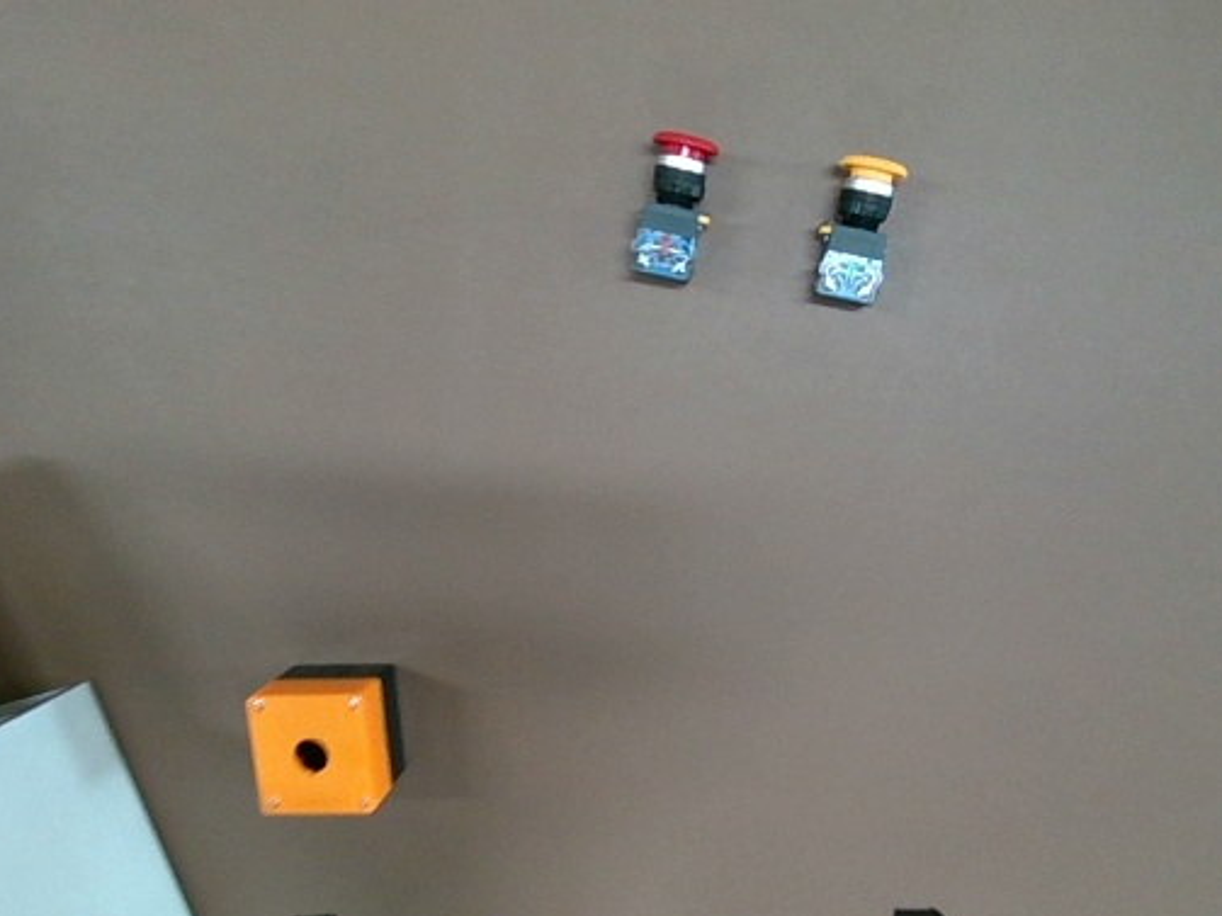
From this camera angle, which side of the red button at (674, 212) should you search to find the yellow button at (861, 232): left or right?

Right.

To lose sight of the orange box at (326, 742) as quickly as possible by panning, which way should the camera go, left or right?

Right.

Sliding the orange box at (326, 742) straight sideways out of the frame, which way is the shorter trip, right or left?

Left.

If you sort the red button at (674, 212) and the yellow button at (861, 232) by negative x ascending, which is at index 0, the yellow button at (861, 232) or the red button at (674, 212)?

The yellow button.

